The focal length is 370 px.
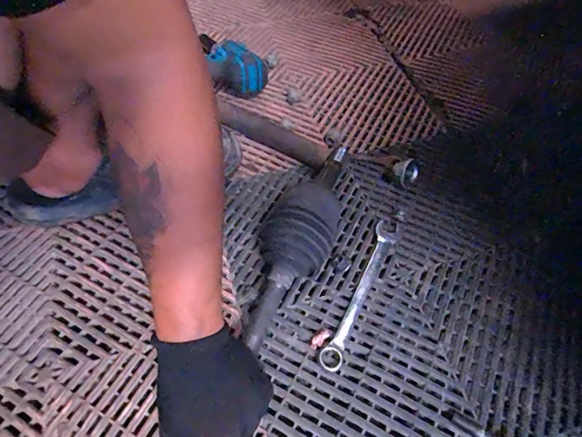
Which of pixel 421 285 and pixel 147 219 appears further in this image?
pixel 421 285

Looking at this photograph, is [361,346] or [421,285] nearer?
[361,346]

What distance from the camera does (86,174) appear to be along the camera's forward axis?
42.8 cm

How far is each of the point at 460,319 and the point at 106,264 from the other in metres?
0.426

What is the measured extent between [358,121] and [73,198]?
0.426m

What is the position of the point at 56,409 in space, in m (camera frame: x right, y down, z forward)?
(-0.230, 0.187, 0.371)

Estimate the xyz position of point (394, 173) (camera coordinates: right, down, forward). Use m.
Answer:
(0.148, -0.065, 0.533)

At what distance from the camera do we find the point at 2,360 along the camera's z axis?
398 millimetres

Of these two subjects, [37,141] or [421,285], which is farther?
[421,285]

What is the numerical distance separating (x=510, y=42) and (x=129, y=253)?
66.8 cm

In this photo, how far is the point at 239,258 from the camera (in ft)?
1.551

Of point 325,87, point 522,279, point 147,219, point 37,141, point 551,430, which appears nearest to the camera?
point 147,219

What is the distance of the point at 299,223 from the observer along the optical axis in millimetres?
504

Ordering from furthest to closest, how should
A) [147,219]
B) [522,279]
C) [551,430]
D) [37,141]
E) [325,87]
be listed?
[325,87]
[522,279]
[551,430]
[37,141]
[147,219]

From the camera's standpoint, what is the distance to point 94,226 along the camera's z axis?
0.490 meters

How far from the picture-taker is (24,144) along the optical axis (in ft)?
1.042

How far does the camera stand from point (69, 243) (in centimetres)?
47.7

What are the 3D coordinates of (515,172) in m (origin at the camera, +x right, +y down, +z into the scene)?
(0.317, -0.065, 0.521)

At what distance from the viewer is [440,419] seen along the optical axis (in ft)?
1.205

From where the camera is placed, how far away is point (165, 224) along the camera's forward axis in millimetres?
265

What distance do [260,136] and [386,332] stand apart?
1.100 ft

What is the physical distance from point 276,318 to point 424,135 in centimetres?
37.3

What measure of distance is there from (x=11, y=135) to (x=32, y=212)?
176 millimetres
